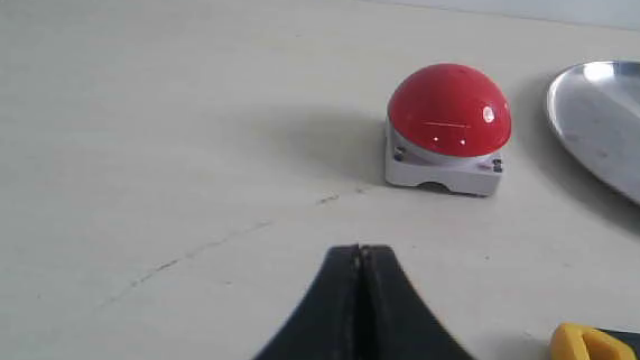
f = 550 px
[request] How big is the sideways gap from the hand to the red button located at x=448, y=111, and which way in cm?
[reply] Right by 6.2 cm
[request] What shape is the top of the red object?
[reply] It is a rounded dome.
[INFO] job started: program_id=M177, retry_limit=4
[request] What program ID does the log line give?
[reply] The program ID is M177.
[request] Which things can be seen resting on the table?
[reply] A red button, a silver metal dish, and a yellow and black object
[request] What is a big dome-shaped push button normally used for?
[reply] Pressing to trigger something
